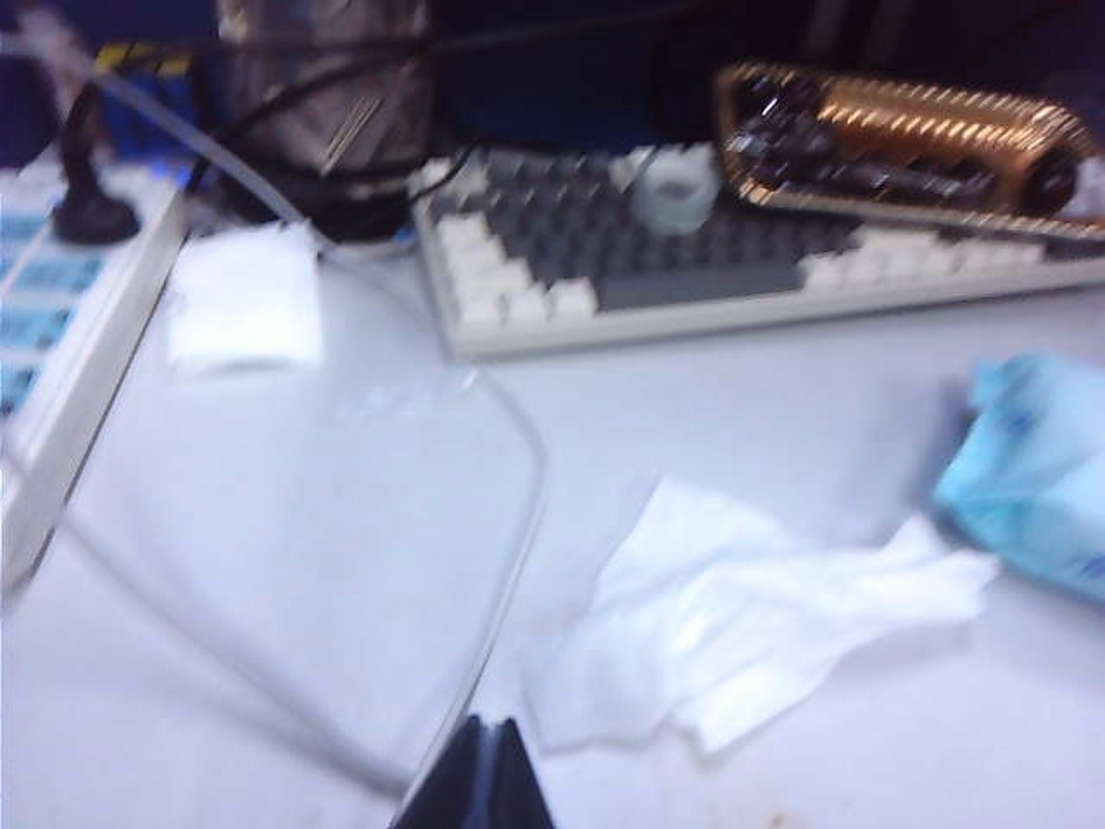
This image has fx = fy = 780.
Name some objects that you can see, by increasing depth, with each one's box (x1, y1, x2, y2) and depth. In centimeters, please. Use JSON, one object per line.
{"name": "crumpled white tissue", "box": [523, 480, 998, 753], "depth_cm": 26.0}
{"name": "light blue plastic package", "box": [936, 354, 1105, 601], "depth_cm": 31.4}
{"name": "crumpled white tissue", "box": [167, 223, 323, 375], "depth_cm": 41.0}
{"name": "gray and white keyboard", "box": [414, 150, 1105, 356], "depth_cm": 41.3}
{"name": "gold plastic tray", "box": [715, 62, 1105, 240], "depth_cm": 50.2}

